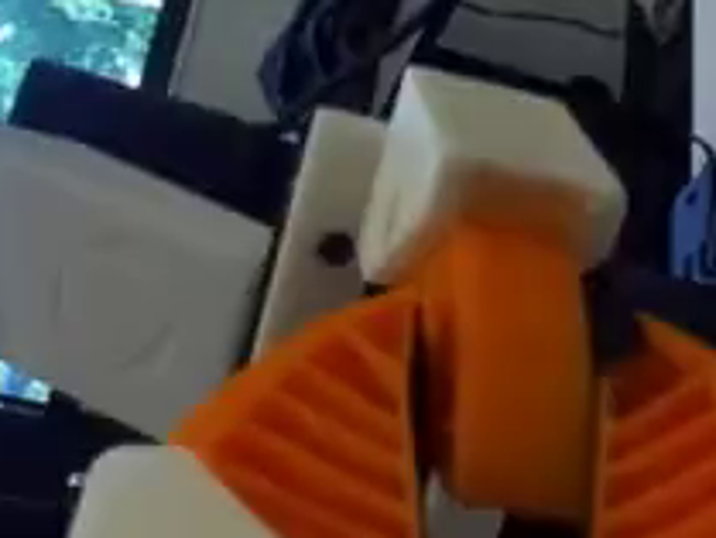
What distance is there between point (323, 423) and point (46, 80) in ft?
0.765

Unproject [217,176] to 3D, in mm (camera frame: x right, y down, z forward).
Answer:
(-38, -26, 351)

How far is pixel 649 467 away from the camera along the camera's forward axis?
0.445 ft

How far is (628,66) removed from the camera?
8.885ft

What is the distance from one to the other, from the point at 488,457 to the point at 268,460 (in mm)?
27

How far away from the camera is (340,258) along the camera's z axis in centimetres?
26.3

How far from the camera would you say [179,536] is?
0.412 feet

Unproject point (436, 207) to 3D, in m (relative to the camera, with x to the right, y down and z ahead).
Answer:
(0.011, -0.008, 0.169)

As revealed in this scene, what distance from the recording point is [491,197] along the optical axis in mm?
167

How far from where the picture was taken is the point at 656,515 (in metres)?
0.128

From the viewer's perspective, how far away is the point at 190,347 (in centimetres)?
29.0

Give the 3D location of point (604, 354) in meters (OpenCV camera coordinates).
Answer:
(0.032, 0.011, 0.157)

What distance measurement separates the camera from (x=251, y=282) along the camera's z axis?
282mm

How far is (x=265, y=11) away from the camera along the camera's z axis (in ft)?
9.638
